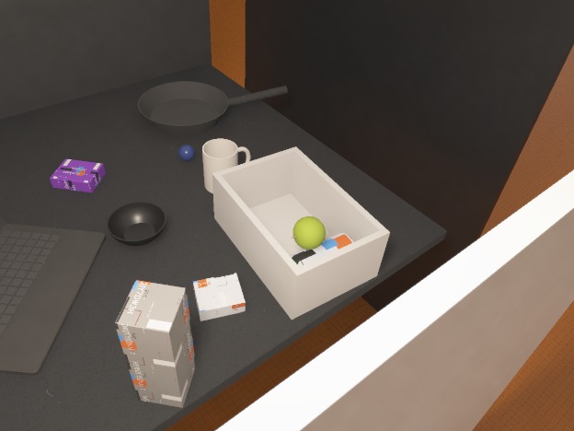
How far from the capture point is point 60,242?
2.981 ft

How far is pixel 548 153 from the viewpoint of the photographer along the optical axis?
2453mm

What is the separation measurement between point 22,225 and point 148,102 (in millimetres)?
506

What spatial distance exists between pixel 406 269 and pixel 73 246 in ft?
3.089

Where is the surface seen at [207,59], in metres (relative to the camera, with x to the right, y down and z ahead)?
(-0.261, -0.511, 1.536)

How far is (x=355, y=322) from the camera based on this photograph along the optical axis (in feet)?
5.237

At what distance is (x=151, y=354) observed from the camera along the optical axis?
606 mm

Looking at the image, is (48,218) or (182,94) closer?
(48,218)

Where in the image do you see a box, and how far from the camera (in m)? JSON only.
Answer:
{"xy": [77, 175], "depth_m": 1.036}

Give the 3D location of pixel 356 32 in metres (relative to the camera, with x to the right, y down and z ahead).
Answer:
(0.180, -0.472, 1.214)

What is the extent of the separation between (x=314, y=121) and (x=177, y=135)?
0.467 metres

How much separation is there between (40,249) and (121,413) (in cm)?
38.0

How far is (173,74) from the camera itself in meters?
1.474

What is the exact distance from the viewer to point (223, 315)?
822mm

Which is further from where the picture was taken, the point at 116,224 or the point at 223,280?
the point at 116,224

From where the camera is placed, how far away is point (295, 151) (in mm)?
999

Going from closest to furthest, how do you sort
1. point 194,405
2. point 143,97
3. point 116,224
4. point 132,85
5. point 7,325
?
point 194,405 → point 7,325 → point 116,224 → point 143,97 → point 132,85

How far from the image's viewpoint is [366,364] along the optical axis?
0.693 feet

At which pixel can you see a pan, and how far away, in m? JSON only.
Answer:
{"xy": [191, 106], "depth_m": 1.330}
